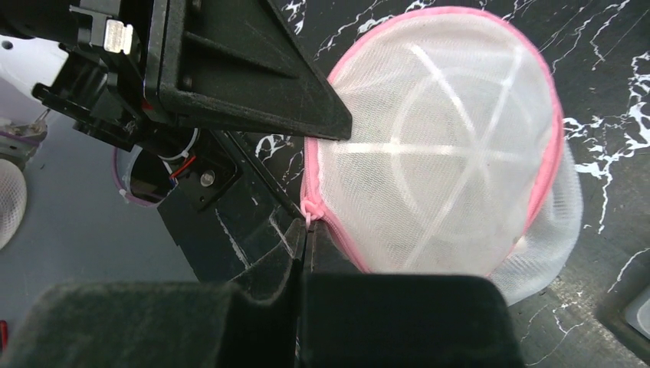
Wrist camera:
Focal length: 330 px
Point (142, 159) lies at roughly 17.2 inches from the camera.
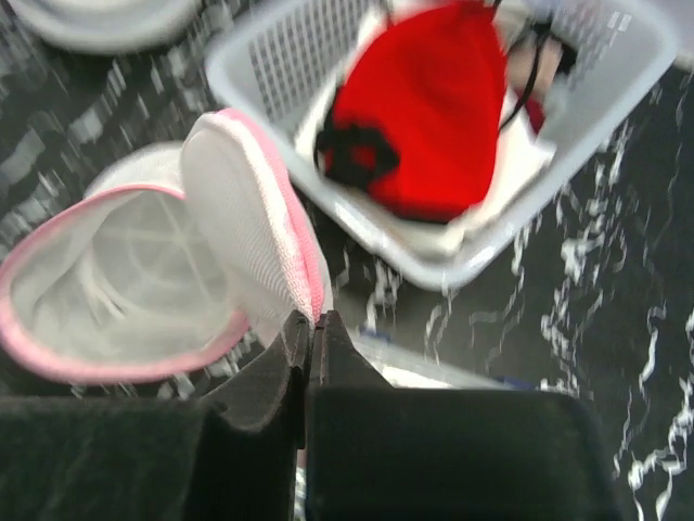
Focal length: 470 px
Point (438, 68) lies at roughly 12.8 inches from the camera.
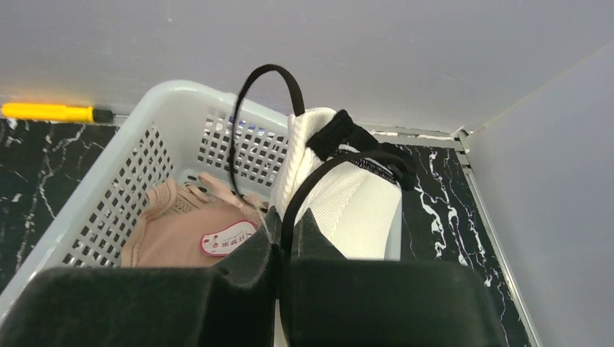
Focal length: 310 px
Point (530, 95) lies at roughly 19.8 inches from the camera.
